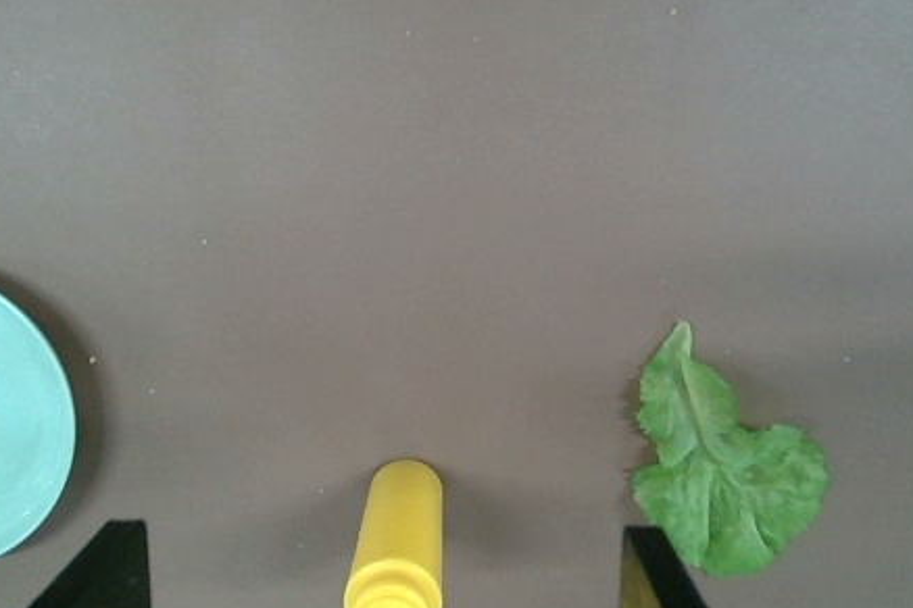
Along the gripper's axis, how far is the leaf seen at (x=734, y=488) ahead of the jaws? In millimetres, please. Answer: I'd say 333 mm.
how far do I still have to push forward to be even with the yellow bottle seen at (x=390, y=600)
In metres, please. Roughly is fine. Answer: Approx. 0.20 m.
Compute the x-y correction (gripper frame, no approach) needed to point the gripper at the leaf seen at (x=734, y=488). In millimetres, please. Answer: You'd move 198 mm right and 131 mm down.
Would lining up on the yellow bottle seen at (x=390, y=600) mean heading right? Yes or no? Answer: No.
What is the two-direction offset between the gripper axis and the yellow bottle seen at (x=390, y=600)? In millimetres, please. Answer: Move 12 mm left and 126 mm down.
